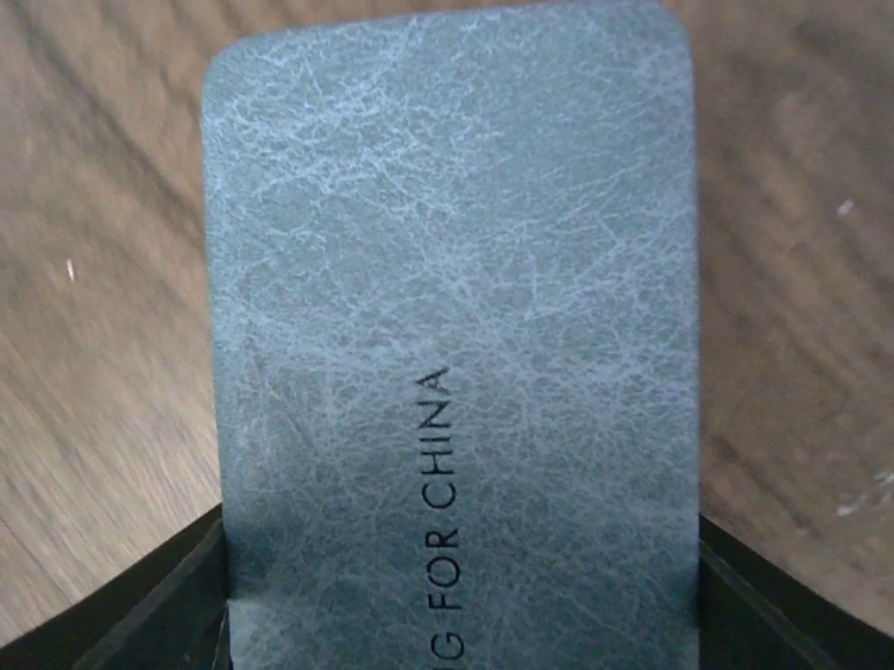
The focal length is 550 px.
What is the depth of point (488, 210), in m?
0.069
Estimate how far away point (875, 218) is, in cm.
10.4
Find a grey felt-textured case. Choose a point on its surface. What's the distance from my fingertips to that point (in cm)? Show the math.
Where the fingertips would meet: at (453, 531), depth ≈ 9.5 cm
Grey felt-textured case: at (451, 208), depth ≈ 6.9 cm
Ahead = object depth − fingertip depth = 6.9 − 9.5 = -2.6 cm
Right of the fingertips ≈ -0.1 cm
Down from the fingertips ≈ -5.0 cm
Total distance = √(ahead² + right² + down²) = √((-2.6)² + (-0.1)² + (-5.0)²) = 5.6 cm
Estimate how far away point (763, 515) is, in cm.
11.0
